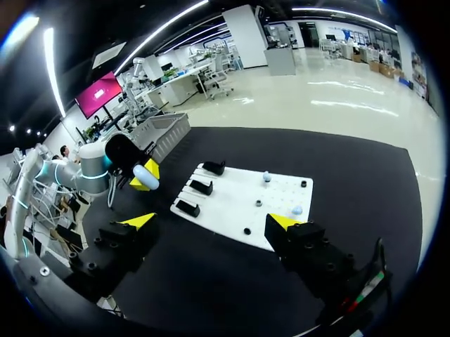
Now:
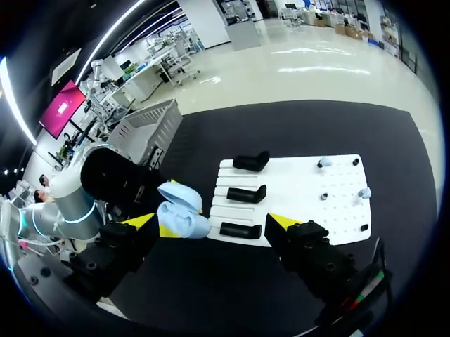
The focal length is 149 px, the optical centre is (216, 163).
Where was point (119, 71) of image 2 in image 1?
[160, 71]
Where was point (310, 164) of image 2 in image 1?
[259, 178]
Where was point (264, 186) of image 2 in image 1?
[211, 182]
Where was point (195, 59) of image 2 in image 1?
[232, 76]
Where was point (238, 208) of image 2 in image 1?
[195, 196]
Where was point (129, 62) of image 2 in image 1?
[171, 65]
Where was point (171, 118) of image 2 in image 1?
[180, 127]
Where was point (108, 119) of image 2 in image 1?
[139, 115]
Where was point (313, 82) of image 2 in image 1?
[335, 117]
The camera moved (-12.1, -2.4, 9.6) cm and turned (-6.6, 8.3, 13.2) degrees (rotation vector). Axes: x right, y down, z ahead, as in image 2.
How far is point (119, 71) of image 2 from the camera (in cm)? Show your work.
Match in image 1: (160, 71)
Lens distortion: too large to triangulate
Depth ≈ 431.1 cm
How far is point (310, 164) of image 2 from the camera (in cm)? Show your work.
Match in image 1: (259, 178)
Lens distortion: too large to triangulate
Depth ≈ 22.9 cm
